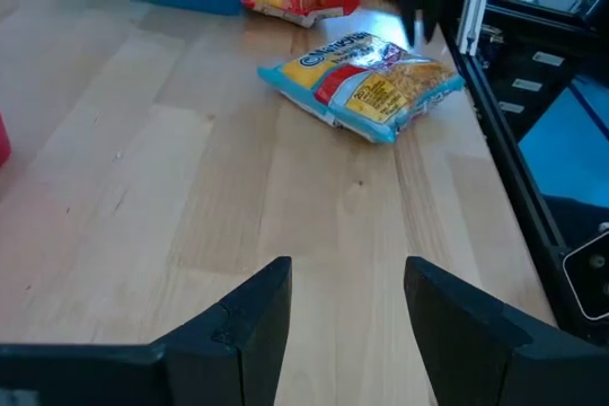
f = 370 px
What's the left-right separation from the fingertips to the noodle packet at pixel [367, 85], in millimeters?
right 30

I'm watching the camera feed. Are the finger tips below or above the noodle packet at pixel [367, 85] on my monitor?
below

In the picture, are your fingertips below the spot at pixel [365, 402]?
no

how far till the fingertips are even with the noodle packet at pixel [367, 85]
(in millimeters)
197

